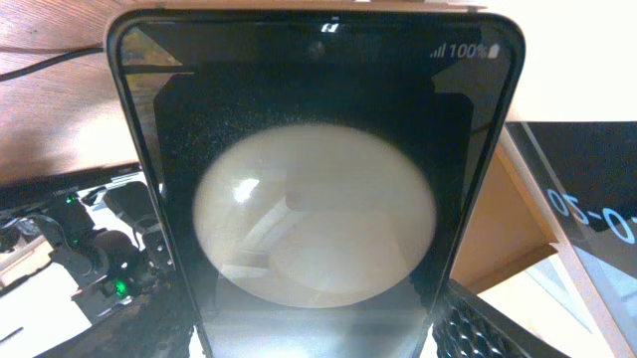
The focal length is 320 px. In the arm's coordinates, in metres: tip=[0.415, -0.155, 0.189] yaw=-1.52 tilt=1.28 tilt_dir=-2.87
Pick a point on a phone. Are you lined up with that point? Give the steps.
Phone: at (318, 199)
Spot straight below the gripper: (315, 293)
Gap right in the image ≈ 0.019 m
Gap up in the image ≈ 0.021 m
Image right, in the arm's axes = (cos(yaw), sin(yaw)) = (cos(-1.52), sin(-1.52)) = (0.051, -0.999)
Image up, in the arm's axes = (-sin(yaw), cos(yaw)) = (0.999, 0.051)
Move = gap right * image right + gap up * image up = 0.019 * (0.051, -0.999) + 0.021 * (0.999, 0.051) = (0.022, -0.018) m
Goal = tip + move = (0.415, -0.155) + (0.022, -0.018) = (0.437, -0.173) m
Length of the move = sqrt(0.022^2 + (-0.018)^2) = 0.028 m
Lined up (within 0.02 m)? 0.028 >= 0.02, so no
